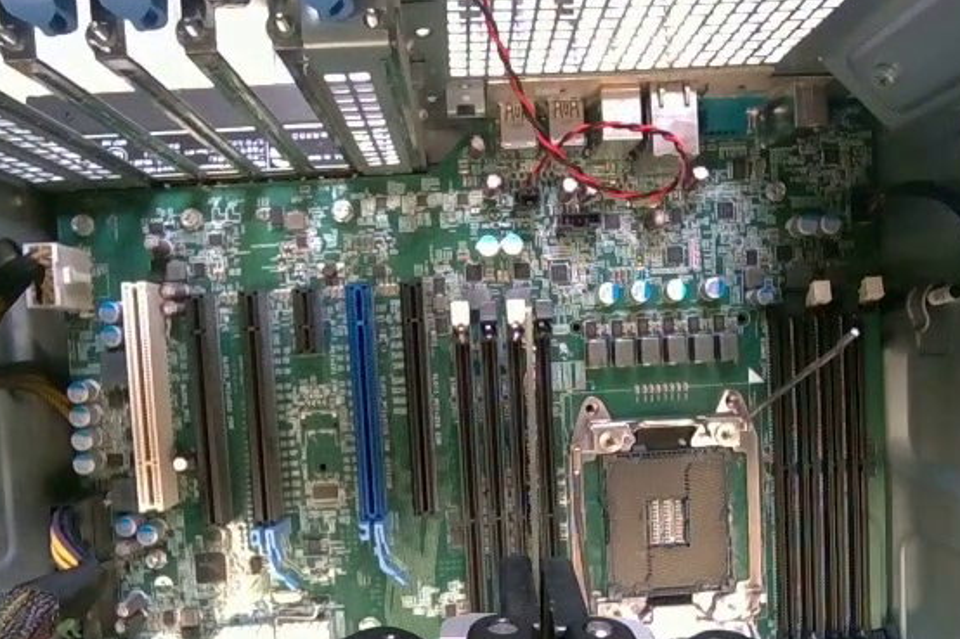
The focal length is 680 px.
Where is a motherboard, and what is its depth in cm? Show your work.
Location: (357, 390)
Opposite edges: (73, 443), (879, 365)
Apparent size = sqrt((879 - 73)^2 + (443 - 365)^2) = 810 px
True size ≈ 32.0 cm
Distance from the camera = focal length * true size / apparent size = 680 * 32.0 / 810 = 26.9 cm
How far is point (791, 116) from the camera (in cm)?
25.9
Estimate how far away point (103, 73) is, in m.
0.168
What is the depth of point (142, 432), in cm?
25.4
